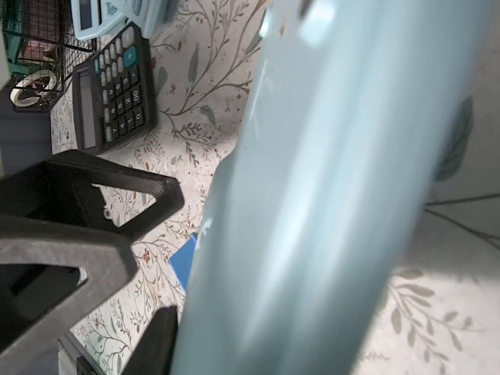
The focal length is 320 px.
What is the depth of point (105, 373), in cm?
48.5
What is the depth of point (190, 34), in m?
0.284
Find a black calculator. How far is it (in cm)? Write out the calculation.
Position in the image: (114, 106)
Opposite edges: (108, 44), (118, 145)
Apparent span = √((118 − 108)² + (145 − 44)²) = 101 px
Real span ≈ 11.8 cm
Depth = focal length × real span ÷ apparent span = 320 × 11.8 ÷ 101 = 37.4 cm
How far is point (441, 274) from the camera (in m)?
0.133
